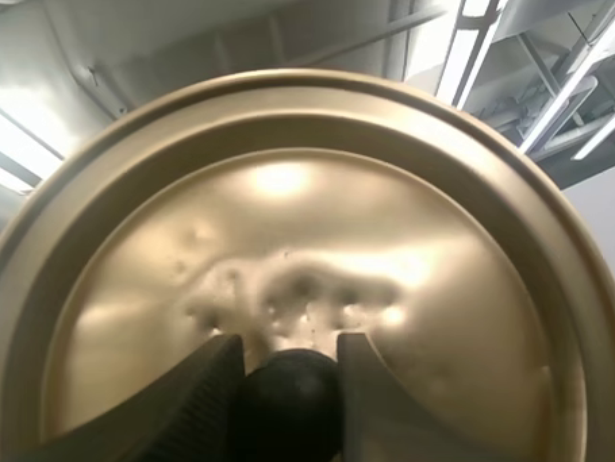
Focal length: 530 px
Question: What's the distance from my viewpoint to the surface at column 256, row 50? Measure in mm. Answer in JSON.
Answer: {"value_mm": 2163}

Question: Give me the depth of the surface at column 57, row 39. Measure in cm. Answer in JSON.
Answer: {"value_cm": 191.8}

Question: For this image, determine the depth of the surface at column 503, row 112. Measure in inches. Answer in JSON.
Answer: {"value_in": 190.6}

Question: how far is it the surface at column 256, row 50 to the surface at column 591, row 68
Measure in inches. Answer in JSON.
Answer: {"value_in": 112.3}

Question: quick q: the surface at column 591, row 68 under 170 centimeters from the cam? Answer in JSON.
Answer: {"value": false}

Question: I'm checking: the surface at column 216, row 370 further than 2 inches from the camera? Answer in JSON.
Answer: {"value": true}

